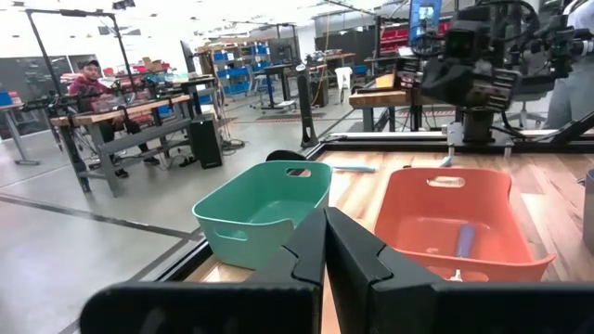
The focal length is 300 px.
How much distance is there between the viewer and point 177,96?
3643 millimetres

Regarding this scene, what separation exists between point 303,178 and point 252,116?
5.390 meters

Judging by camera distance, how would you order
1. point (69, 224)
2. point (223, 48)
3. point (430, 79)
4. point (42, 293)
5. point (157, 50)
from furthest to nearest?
point (223, 48), point (157, 50), point (69, 224), point (42, 293), point (430, 79)

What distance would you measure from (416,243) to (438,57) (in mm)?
288

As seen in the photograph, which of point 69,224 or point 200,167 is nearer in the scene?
point 69,224

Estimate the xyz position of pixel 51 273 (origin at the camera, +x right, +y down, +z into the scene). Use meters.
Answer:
(-1.598, 0.666, 1.920)

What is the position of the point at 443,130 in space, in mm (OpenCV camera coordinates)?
(380, -105, 791)

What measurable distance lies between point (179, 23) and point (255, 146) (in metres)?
2.561

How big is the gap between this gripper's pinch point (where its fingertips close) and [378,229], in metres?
0.281

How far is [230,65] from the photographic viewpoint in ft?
18.162

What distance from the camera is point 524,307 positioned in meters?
0.036

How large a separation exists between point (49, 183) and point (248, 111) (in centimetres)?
339.5

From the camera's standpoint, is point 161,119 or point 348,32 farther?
point 348,32

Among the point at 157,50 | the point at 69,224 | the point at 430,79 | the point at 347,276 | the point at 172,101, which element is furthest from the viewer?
the point at 157,50

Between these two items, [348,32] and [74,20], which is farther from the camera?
[348,32]

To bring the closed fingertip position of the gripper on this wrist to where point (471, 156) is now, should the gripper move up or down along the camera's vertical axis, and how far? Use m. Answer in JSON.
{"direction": "up", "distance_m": 0.049}

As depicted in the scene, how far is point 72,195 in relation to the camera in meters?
3.228

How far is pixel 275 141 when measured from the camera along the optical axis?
4.213 metres

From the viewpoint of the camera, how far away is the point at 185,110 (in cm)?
403.4

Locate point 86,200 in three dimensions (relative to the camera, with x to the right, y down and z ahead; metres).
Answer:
(-2.167, 0.314, 3.040)

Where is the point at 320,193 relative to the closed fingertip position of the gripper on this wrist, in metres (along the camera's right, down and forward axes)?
(0.026, 0.020, 0.394)

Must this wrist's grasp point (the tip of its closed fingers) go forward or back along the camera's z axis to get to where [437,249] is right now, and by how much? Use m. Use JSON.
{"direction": "forward", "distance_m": 0.264}

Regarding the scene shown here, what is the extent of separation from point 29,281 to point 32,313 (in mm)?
384

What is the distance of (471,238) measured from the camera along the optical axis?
376 millimetres

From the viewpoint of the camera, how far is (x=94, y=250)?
83.66 inches

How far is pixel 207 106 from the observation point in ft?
17.296

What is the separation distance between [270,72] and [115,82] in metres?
2.624
